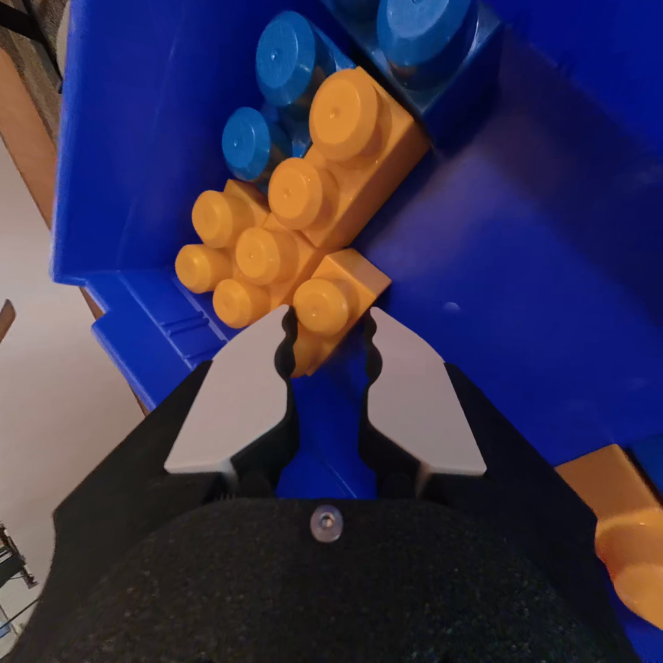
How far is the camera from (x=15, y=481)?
565 mm

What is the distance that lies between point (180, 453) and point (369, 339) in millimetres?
80

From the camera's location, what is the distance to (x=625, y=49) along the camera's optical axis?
84 millimetres

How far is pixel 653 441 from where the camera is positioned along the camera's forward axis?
4.93 inches

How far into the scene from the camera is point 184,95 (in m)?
0.111

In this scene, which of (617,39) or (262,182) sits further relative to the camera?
(262,182)

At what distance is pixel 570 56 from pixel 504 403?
0.484 feet

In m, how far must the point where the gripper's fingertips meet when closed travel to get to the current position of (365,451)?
0.081

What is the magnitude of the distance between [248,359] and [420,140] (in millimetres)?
117

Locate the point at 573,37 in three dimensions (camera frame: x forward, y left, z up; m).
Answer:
(0.093, -0.081, 0.099)

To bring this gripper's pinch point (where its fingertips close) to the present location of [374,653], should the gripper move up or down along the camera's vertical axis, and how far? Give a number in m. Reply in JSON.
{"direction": "down", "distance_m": 0.051}

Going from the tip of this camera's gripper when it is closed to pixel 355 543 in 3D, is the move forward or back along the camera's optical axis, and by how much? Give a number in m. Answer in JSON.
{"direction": "back", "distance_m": 0.097}

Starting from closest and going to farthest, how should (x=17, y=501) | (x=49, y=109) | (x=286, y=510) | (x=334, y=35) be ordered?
1. (x=286, y=510)
2. (x=334, y=35)
3. (x=17, y=501)
4. (x=49, y=109)

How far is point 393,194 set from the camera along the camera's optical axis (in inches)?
5.85

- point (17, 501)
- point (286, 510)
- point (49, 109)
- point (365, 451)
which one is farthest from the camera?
point (49, 109)

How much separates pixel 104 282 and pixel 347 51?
16.0 centimetres

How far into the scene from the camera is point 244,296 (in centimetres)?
14.2

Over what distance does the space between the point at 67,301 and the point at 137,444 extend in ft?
0.779

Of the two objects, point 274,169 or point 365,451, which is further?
point 274,169

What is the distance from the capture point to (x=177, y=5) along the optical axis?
90 millimetres

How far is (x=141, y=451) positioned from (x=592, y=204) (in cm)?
17.9

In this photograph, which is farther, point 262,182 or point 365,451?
point 262,182

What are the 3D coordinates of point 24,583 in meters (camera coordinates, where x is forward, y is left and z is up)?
(3.190, 3.522, -2.885)

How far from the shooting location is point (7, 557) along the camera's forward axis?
7.785ft

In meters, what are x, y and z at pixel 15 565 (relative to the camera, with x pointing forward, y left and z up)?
(2.398, 2.728, -2.020)

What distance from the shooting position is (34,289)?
251mm

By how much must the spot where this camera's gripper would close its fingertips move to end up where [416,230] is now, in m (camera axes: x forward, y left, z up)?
(0.005, -0.046, 0.045)
